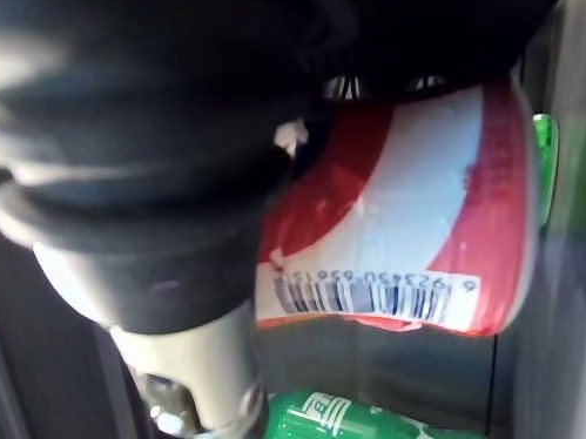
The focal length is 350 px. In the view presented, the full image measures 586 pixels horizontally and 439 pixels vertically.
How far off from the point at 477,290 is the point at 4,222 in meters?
0.091

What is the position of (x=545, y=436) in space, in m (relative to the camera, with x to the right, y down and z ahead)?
(0.110, 0.094, 0.141)

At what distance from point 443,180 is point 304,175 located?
32 mm

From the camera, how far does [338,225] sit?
0.087 metres

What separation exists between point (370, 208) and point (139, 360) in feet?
0.200

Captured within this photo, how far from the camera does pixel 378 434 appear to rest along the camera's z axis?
263mm

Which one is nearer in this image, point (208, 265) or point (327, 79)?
point (208, 265)

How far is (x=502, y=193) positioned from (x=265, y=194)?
0.173ft

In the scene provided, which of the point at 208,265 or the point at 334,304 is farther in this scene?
the point at 334,304

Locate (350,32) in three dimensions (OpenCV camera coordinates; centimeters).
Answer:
(1.2, -3.7, 7.4)

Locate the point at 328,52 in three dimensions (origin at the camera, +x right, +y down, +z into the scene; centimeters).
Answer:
(0.7, -3.4, 7.5)

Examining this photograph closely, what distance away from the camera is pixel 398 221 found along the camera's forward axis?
8.3 cm

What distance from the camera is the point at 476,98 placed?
0.269 feet

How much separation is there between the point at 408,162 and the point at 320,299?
4.0 centimetres

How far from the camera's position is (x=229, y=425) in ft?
0.277

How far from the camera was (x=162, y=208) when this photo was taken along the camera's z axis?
0.054 meters

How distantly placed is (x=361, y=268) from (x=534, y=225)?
4.0 cm

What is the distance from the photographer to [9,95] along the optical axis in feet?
0.153

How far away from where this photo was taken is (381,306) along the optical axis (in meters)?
0.085

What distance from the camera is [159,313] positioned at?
66 millimetres

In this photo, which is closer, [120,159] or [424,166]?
[120,159]
